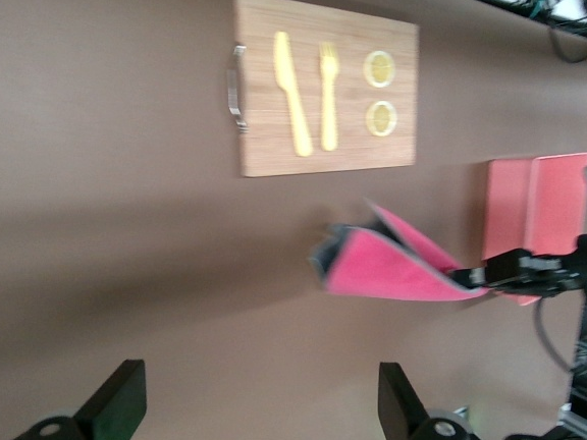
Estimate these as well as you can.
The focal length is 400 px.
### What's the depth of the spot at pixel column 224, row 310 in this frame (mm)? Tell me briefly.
575 mm.

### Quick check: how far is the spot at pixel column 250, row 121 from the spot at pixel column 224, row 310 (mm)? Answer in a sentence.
They're about 272 mm apart.

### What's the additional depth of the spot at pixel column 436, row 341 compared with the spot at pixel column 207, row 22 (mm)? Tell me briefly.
About 377 mm.

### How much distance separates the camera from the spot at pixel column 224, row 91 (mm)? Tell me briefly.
Roughly 523 mm from the viewpoint.

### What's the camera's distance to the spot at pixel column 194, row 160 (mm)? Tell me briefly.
Roughly 517 mm.

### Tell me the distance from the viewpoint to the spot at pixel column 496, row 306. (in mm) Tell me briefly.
987 mm or so.

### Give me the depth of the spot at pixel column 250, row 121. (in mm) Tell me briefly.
Looks like 541 mm.

